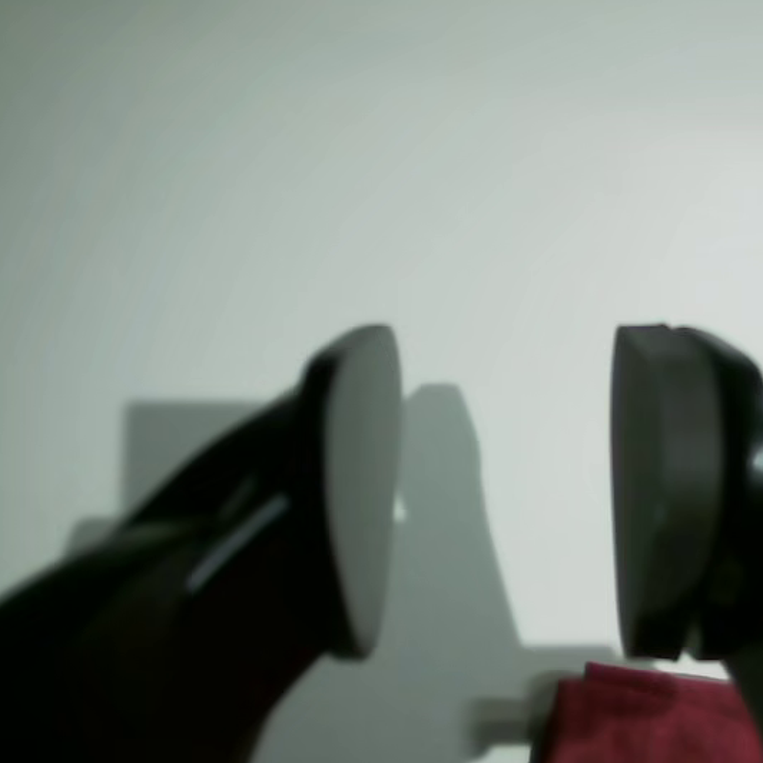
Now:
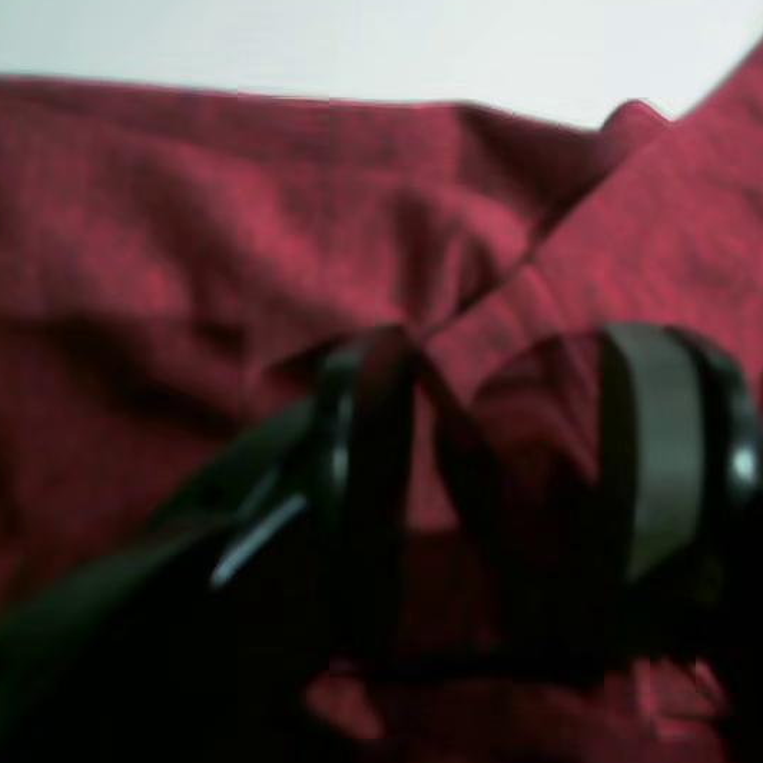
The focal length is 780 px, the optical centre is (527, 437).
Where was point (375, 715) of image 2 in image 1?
out of view
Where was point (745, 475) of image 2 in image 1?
on the gripper
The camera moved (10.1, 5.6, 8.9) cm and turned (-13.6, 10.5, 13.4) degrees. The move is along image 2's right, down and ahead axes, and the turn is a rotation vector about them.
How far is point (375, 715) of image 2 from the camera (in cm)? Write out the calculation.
Same point in image 1: out of view, so can't triangulate
Depth ~ 11.7 cm
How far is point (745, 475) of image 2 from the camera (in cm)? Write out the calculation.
Same point in image 1: it moves with the camera, so can't triangulate
Depth ~ 8.6 cm
